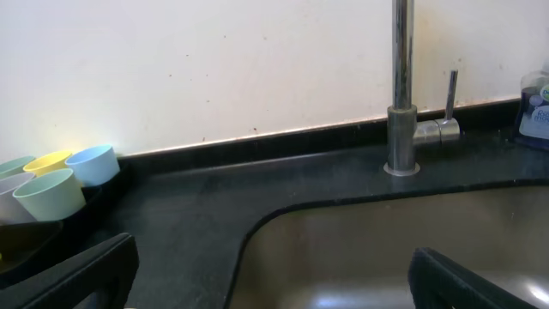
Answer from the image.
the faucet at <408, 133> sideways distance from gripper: Right by 0.178 m
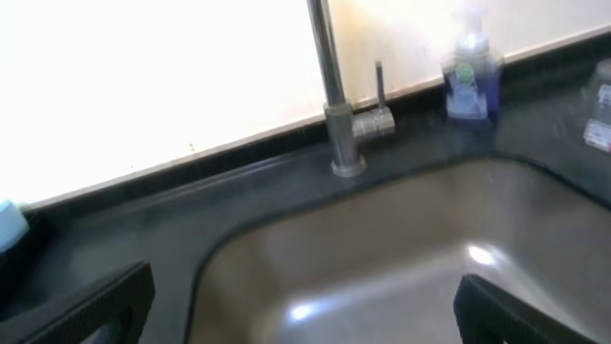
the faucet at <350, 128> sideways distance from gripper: Right by 0.057 m
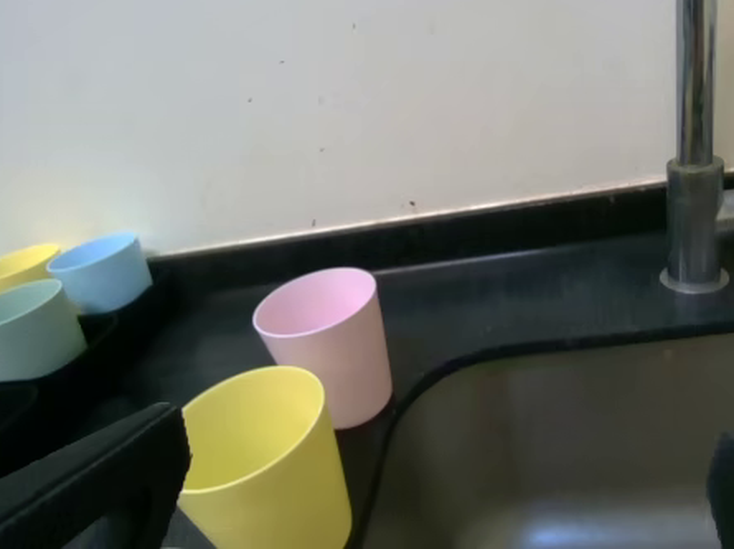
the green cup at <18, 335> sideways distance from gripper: Left by 0.323 m
